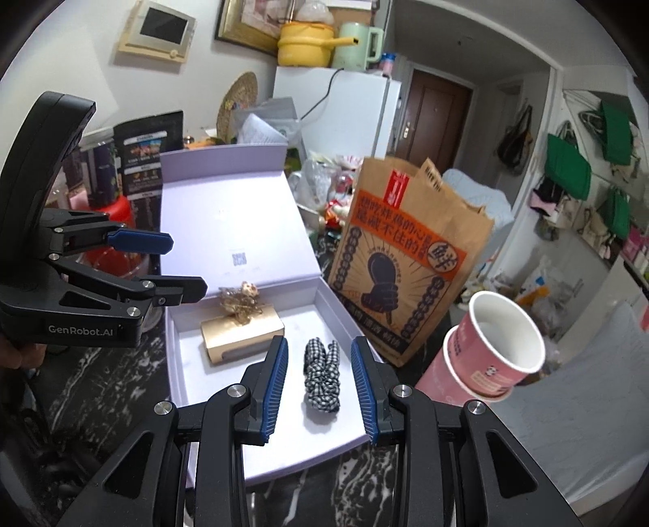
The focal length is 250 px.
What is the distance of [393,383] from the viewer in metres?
0.079

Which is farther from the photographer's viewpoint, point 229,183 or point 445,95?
point 445,95

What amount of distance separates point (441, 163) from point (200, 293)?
13.061 ft

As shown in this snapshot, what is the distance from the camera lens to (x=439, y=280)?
24.2 cm

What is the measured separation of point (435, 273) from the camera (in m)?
0.242

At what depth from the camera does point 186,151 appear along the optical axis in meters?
0.323

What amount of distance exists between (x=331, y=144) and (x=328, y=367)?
908 millimetres

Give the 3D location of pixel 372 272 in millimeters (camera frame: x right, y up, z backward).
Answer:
(65, 6, -300)

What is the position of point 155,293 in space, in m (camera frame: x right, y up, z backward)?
(-0.091, -0.009, -0.118)

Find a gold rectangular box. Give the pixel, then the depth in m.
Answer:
(239, 335), 0.281 m

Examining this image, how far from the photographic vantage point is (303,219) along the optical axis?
427 millimetres

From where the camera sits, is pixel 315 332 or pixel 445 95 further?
pixel 445 95

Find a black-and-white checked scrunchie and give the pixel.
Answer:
[323,371]

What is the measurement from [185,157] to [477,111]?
3690 millimetres

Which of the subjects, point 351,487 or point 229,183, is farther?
point 229,183

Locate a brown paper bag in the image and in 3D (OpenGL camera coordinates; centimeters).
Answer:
[406, 260], at (9.5, 1.8, -26.2)

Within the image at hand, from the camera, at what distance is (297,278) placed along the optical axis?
1.139 feet

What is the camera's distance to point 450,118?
2734mm

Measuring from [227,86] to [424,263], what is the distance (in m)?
0.896

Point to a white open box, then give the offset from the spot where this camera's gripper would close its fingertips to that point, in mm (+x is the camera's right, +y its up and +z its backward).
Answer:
(284,432), offset (-40, -133, -102)

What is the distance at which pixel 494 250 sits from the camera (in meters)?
0.459
